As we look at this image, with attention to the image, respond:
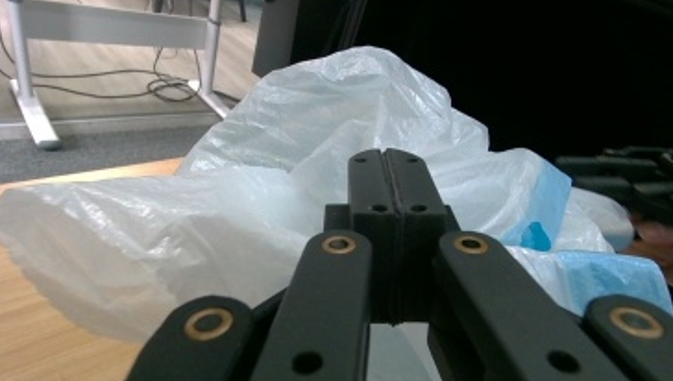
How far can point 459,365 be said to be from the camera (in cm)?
7.2

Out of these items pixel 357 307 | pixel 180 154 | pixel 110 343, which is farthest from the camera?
pixel 180 154

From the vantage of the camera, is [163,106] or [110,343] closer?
[110,343]

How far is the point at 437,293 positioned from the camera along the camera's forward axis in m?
0.083

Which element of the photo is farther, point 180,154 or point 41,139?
point 180,154

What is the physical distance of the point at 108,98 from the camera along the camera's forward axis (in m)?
1.845

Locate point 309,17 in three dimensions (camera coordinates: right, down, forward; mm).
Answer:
(-110, -728, 1704)

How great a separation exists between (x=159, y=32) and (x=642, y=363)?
2059 millimetres

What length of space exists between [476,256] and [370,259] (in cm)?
2.0

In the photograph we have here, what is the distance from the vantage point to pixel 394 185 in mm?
103

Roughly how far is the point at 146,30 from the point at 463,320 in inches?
79.66

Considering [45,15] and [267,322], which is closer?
[267,322]

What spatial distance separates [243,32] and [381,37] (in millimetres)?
1979

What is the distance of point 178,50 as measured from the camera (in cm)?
246.2

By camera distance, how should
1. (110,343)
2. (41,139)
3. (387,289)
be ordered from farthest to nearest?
(41,139), (110,343), (387,289)

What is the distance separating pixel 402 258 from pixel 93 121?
1.882m

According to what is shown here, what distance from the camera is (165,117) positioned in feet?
6.076

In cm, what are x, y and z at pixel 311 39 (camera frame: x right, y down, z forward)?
(-10.5, -65.2, 175.1)

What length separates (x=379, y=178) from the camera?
0.345 feet

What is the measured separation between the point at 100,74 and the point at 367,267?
231.9 centimetres

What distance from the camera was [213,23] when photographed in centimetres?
190.8

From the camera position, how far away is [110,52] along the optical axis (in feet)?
7.312

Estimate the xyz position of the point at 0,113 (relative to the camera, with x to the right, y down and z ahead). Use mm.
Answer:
(-1218, -279, 1525)
